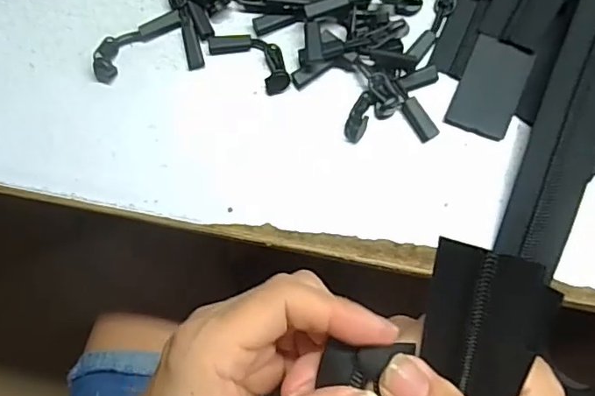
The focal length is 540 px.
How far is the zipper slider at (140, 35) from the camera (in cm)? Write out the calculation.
Opposite edges: (95, 78), (178, 11)
Physical span ≈ 6.0 cm
Span in the image = √((178 - 95)² + (78 - 11)²) = 107 px
Depth = focal length · physical span / span in the image = 540 · 6.0 / 107 = 30.3 cm
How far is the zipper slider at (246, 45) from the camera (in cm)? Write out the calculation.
Opposite edges: (209, 37), (285, 90)
Physical span ≈ 5.1 cm
Span in the image = √((285 - 209)² + (90 - 37)²) = 93 px
Depth = focal length · physical span / span in the image = 540 · 5.1 / 93 = 29.6 cm
